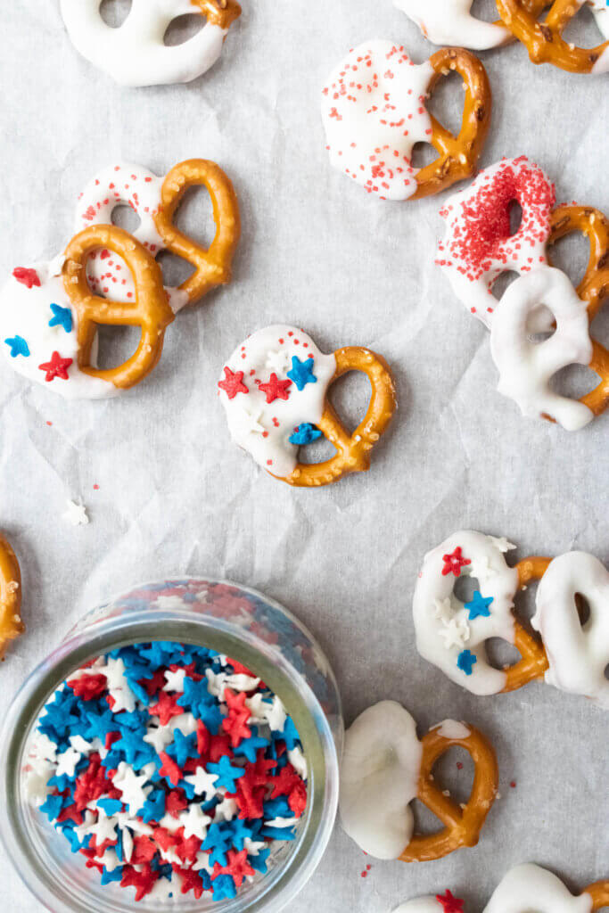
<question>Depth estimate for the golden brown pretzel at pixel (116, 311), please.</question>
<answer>339 millimeters</answer>
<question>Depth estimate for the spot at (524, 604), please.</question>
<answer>353 millimeters</answer>
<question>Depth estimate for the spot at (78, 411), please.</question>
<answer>361 millimeters</answer>
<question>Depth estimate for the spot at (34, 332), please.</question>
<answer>346 millimeters</answer>
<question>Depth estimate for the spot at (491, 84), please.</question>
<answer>345 millimeters</answer>
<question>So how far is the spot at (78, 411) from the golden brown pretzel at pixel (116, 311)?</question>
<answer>36 millimeters</answer>
